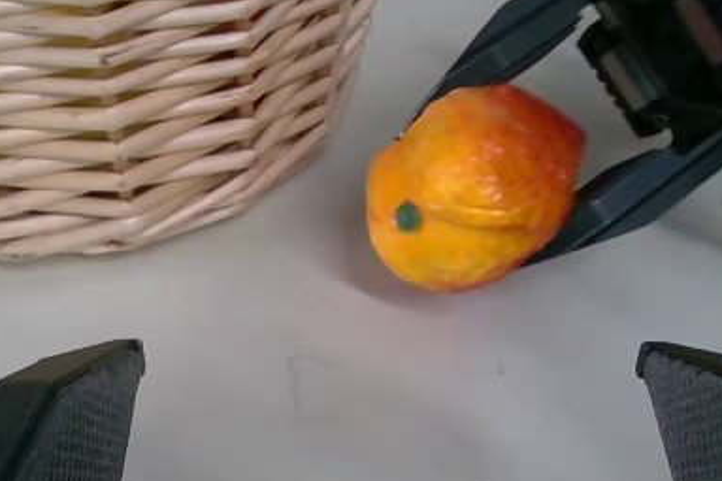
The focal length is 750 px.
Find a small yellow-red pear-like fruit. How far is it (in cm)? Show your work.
Position in the image: (474, 183)
Edge pixels: (389, 266), (557, 109)
Size in pixels = √((557 - 389)² + (266 - 109)²) = 230 px
True size ≈ 5.5 cm
Depth = focal length × true size / size in pixels = 750 × 5.5 / 230 = 17.9 cm
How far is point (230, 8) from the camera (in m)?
0.162
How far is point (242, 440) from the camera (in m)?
0.174
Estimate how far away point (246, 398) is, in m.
0.181
